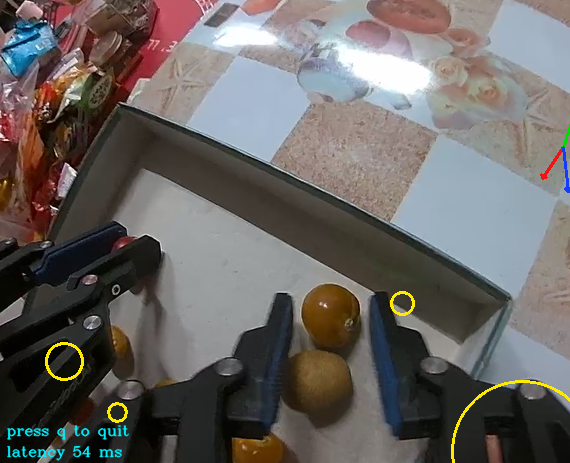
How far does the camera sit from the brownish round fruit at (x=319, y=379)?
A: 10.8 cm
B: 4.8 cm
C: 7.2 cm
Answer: A: 10.8 cm
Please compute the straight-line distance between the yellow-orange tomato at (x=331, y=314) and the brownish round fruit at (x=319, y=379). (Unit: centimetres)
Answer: 2.4 cm
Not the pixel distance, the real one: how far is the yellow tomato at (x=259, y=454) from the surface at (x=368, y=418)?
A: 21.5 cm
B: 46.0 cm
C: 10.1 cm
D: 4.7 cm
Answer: D: 4.7 cm
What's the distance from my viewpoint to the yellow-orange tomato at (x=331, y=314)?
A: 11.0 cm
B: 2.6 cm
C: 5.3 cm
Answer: A: 11.0 cm
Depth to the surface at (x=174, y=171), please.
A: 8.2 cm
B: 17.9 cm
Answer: B: 17.9 cm
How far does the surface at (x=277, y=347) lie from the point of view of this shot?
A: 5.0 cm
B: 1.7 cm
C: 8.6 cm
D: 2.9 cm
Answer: C: 8.6 cm
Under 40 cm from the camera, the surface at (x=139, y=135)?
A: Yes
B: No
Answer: A: Yes
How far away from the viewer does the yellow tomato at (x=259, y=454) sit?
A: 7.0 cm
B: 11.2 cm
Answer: B: 11.2 cm
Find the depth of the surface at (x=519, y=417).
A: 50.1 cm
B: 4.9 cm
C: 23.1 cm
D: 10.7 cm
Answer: B: 4.9 cm
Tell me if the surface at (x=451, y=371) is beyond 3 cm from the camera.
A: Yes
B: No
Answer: A: Yes
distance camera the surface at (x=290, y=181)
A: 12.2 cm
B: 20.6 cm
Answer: A: 12.2 cm
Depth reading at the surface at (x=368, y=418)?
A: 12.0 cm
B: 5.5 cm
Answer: A: 12.0 cm
